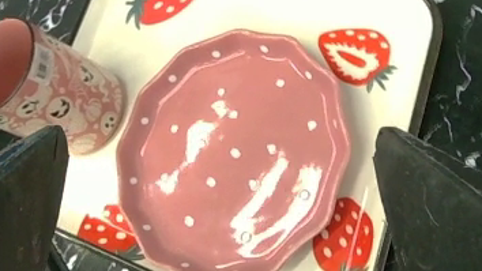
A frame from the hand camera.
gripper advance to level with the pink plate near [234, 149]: 13.8 cm
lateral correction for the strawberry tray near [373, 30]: Right
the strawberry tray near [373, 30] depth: 40.6 cm
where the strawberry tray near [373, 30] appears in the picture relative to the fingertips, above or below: Above
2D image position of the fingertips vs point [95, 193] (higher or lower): Higher
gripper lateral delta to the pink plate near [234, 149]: 0.9 cm to the right
